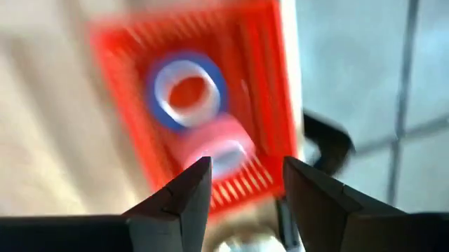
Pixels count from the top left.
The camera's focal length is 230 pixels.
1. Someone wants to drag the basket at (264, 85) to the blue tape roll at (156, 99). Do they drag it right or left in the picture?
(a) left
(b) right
(a) left
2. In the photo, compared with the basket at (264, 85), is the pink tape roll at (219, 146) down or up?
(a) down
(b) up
(a) down
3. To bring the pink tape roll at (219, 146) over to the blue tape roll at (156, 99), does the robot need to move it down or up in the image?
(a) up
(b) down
(a) up
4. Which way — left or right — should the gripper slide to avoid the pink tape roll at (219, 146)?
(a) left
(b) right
(b) right
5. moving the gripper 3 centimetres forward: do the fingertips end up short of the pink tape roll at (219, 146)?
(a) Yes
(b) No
(a) Yes
